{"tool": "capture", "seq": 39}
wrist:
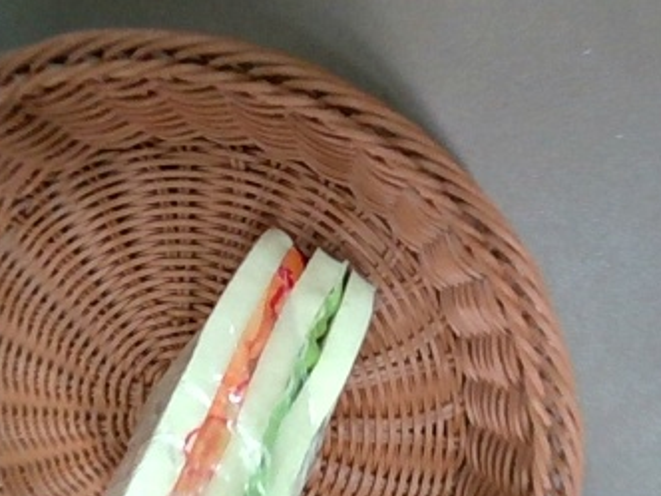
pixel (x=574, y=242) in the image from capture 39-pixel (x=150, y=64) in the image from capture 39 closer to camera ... pixel (x=150, y=64) in the image from capture 39
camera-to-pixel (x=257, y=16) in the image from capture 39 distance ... 29.7 centimetres
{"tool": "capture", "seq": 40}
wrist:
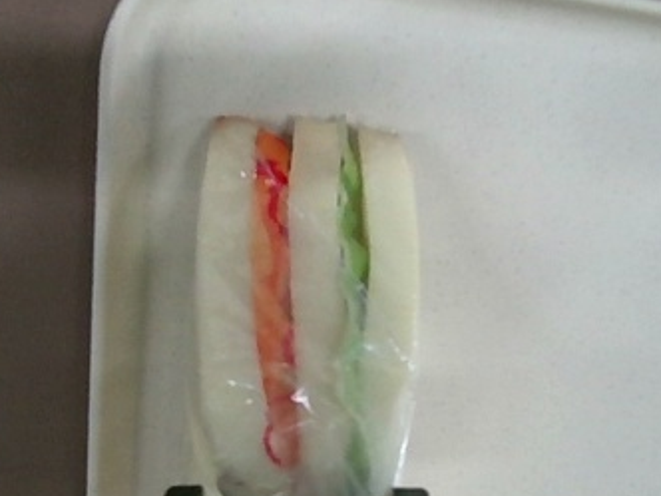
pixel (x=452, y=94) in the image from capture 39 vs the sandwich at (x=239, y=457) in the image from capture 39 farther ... pixel (x=452, y=94) in the image from capture 39
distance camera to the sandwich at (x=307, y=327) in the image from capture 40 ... 15.2 centimetres
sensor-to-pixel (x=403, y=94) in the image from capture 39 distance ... 29.4 centimetres
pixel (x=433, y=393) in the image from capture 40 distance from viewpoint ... 22.3 centimetres
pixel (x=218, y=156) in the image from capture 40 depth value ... 17.0 centimetres
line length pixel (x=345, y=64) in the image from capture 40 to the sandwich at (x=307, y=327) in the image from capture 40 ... 7.5 centimetres
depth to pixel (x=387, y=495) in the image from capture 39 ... 30.7 centimetres
